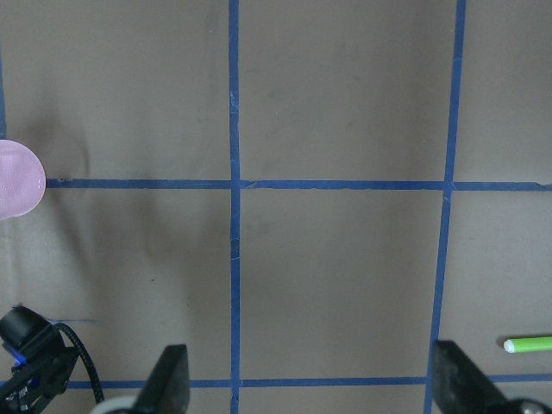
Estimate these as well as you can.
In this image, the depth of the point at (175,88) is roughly 42.1 cm.
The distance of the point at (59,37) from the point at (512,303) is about 58.4 cm.
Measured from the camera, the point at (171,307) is 46.1 cm away.
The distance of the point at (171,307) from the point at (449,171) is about 35.1 cm.
